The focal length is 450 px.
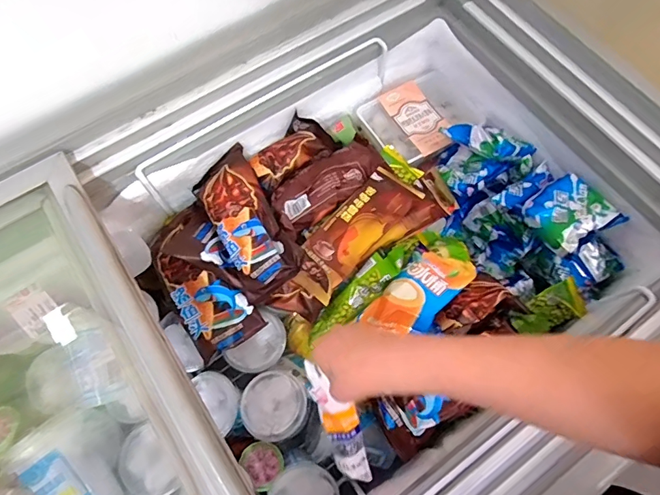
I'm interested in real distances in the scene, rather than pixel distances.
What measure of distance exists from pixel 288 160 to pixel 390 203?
0.15 metres

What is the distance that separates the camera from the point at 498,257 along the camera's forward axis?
0.68 metres

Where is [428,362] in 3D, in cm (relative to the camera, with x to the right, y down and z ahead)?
(7.7, 9.0, 35.2)

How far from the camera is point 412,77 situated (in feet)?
2.60

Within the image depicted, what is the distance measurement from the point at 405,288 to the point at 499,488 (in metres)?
0.24

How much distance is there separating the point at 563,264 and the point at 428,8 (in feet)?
1.46

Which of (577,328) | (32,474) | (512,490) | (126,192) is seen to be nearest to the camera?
(512,490)

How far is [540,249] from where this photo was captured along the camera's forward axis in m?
0.63

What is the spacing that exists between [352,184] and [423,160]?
0.16m

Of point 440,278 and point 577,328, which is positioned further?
point 577,328

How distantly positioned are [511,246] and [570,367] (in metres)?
0.38

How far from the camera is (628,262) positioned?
633mm

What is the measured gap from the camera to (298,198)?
2.013 feet

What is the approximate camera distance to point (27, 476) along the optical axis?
0.45m

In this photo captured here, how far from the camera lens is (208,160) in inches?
25.04

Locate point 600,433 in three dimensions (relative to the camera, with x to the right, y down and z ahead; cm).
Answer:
(17.7, 12.2, 29.8)

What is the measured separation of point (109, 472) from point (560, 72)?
75.5 centimetres

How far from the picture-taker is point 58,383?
1.831 feet

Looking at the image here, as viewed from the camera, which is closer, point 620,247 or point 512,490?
point 512,490

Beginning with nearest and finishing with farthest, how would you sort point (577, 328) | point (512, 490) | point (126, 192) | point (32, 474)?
point (512, 490) < point (32, 474) < point (126, 192) < point (577, 328)

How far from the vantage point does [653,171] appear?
0.57 m

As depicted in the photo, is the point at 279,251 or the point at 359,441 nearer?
the point at 359,441

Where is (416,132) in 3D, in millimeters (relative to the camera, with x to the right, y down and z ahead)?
(134, -180, 704)
